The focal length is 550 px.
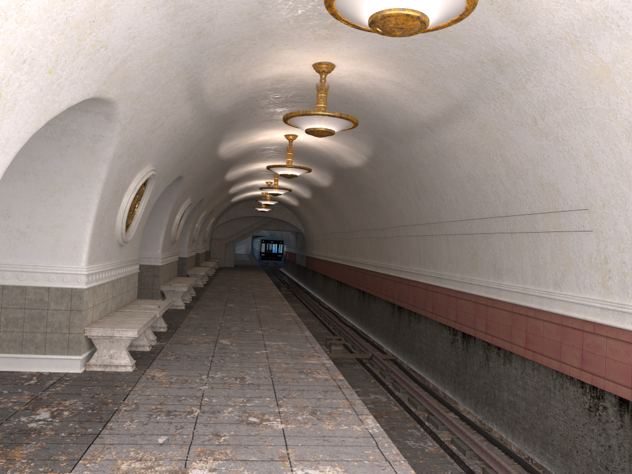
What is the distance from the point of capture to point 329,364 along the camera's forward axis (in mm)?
7523

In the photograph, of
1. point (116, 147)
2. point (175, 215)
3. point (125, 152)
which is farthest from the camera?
point (175, 215)

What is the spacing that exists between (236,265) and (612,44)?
33.1 m

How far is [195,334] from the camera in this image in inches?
364

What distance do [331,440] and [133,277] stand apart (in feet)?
18.7

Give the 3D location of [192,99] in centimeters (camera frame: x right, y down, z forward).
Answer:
(-158, -176, 701)

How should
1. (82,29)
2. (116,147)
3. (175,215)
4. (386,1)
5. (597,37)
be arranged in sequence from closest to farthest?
(386,1) → (82,29) → (597,37) → (116,147) → (175,215)

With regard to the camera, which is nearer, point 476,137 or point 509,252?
point 476,137

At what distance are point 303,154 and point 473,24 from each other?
9.31m

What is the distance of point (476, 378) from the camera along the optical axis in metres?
8.91

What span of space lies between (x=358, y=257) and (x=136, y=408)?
517 inches

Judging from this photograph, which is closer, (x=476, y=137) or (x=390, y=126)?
(x=476, y=137)

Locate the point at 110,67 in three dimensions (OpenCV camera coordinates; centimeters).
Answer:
(-168, -139, 449)

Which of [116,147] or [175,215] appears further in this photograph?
[175,215]

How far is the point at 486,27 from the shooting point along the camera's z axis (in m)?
5.15

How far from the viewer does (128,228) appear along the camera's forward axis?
827 cm

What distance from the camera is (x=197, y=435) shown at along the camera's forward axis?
453cm

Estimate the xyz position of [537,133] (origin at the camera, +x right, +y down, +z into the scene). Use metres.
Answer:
(2.45, -1.14, 6.04)

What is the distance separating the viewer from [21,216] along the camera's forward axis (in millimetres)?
6239

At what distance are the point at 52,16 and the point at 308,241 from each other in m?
27.5

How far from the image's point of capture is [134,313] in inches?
309

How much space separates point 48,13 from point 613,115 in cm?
455

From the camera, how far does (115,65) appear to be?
452cm
